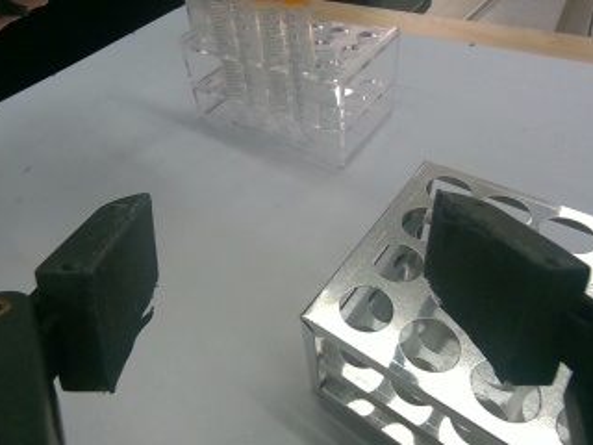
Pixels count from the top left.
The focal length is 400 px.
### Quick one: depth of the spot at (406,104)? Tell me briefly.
Approximately 35.8 cm.

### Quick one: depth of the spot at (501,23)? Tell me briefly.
Approximately 195.9 cm.

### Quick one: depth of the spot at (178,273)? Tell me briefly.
Approximately 25.2 cm.

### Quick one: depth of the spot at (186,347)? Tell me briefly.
Approximately 21.8 cm.

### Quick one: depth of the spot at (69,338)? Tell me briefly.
Approximately 6.9 cm.

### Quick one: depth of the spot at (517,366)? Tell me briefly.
Approximately 8.0 cm.

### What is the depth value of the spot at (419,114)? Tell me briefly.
34.6 cm.

